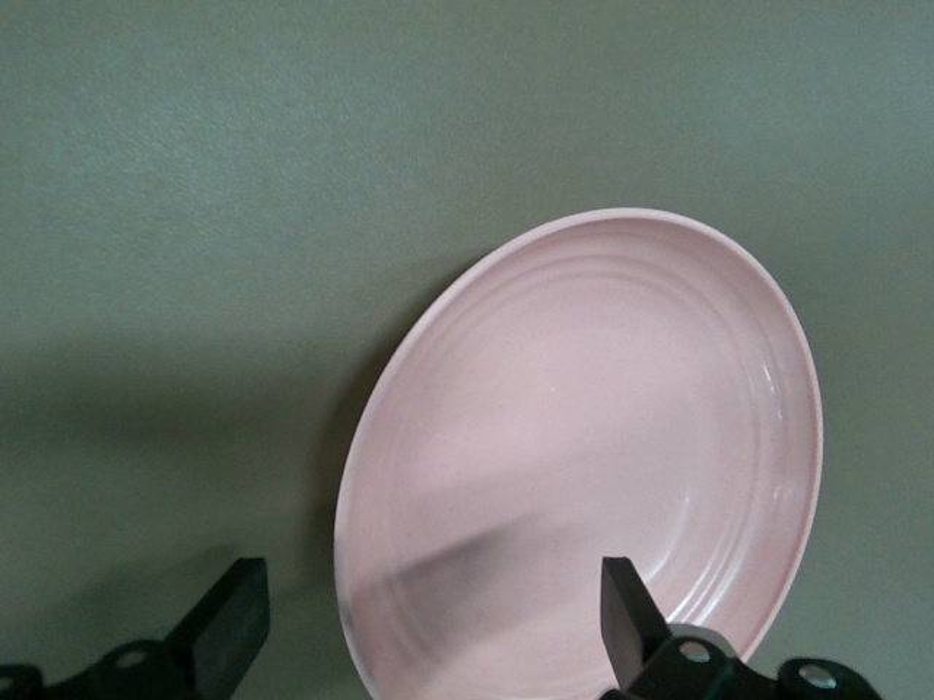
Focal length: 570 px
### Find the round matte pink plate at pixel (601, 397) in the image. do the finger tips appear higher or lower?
lower

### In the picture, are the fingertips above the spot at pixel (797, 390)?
no

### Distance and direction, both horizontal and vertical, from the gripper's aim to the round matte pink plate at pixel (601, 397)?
right 5.9 cm, then up 4.2 cm

